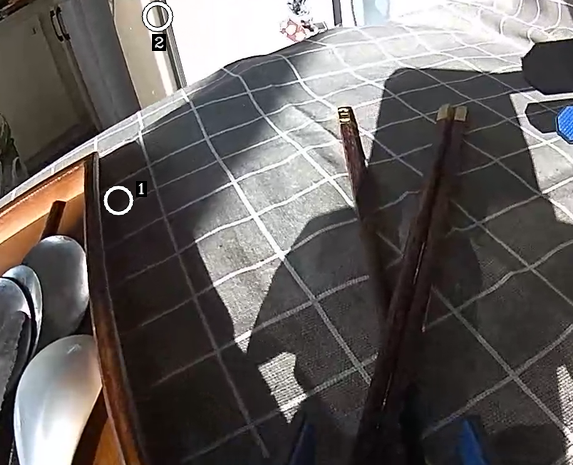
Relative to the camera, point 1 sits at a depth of 25.5 cm.
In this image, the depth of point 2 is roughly 70.3 cm.
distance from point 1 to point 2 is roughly 60.0 cm
